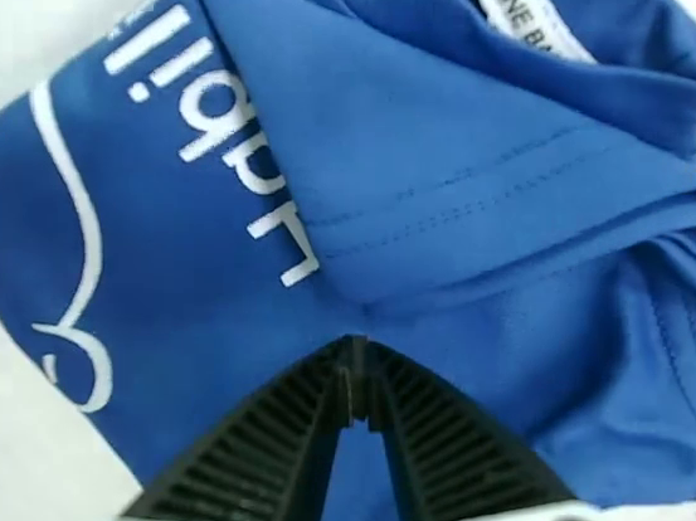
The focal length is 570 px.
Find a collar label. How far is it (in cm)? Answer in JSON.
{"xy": [527, 16], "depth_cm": 11.2}
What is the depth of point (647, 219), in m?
0.119
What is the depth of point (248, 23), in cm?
10.9
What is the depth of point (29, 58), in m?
0.130
